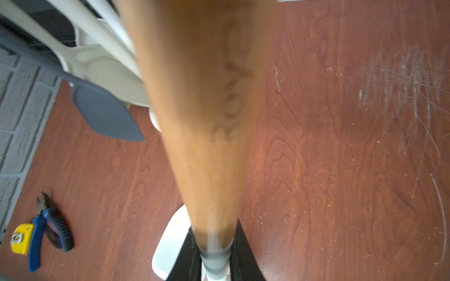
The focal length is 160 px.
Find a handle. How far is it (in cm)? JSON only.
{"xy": [52, 214], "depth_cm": 36.2}
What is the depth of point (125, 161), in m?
0.363
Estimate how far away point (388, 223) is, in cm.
23.7
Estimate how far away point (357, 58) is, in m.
0.297
